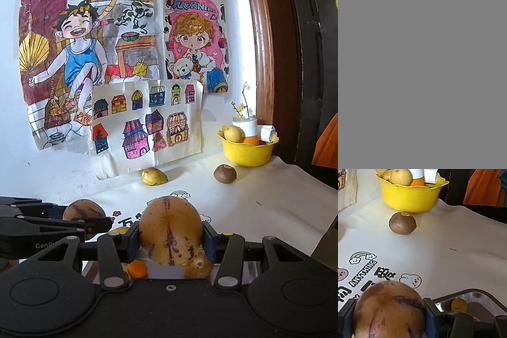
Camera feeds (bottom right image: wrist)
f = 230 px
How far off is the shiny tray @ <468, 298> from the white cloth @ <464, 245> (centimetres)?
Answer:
Somewhere around 19 centimetres.
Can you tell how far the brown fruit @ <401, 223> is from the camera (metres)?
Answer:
Around 0.53 metres.
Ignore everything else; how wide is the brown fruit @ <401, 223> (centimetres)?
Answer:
That'd be about 7 centimetres.
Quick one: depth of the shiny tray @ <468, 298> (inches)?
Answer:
Approximately 15 inches.
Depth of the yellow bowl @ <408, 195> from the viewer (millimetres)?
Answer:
The yellow bowl @ <408, 195> sits about 598 millimetres away.
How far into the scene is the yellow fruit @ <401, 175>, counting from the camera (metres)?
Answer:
0.56 metres from the camera.
